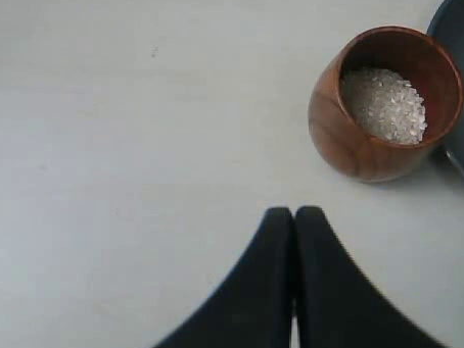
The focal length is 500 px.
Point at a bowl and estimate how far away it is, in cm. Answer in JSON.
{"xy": [369, 159], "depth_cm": 25.3}
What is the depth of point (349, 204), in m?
0.303
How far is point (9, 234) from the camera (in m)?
0.273
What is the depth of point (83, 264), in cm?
27.2
